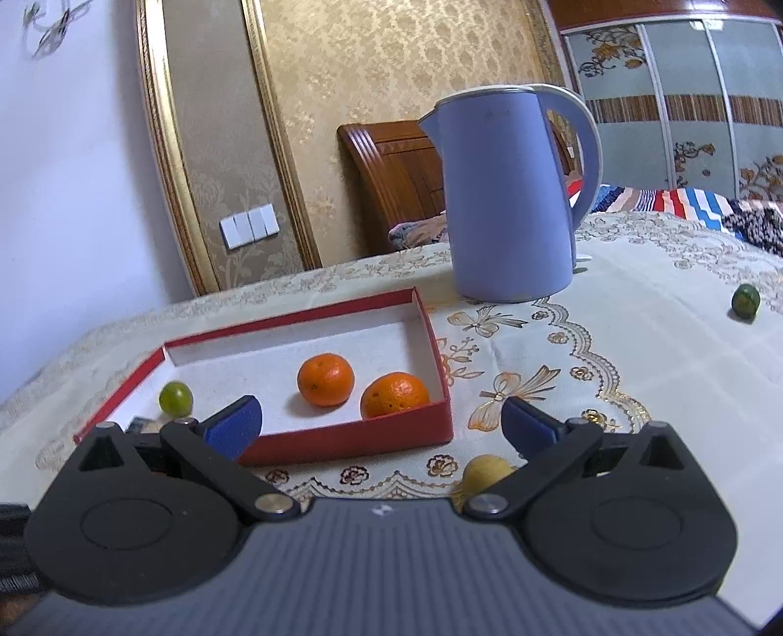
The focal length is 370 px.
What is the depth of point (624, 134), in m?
2.526
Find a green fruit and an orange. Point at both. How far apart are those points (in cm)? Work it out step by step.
Green fruit: pixel (175, 400), depth ≈ 29.1 cm
Orange: pixel (324, 380), depth ≈ 26.5 cm
Difference in the image plane ≈ 15.1 cm
Depth difference = 29.1 − 26.5 = 2.6 cm
Total distance = √(difference in the image plane² + depth difference²) = √(15.1² + 2.6²) = 15.3 cm
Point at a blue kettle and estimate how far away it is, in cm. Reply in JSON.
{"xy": [512, 217], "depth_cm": 35.6}
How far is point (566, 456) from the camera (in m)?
0.069
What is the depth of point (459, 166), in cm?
36.8
